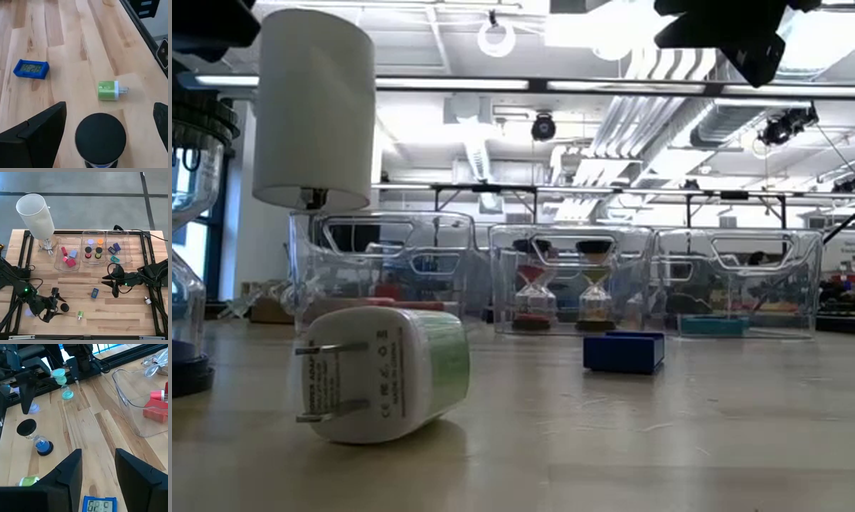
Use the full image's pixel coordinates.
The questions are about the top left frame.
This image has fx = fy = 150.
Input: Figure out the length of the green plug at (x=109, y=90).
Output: My estimate is 2.0 in.
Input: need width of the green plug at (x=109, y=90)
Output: Just about 1.3 in.
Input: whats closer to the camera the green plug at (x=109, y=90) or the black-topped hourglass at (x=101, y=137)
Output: The black-topped hourglass sits closer.
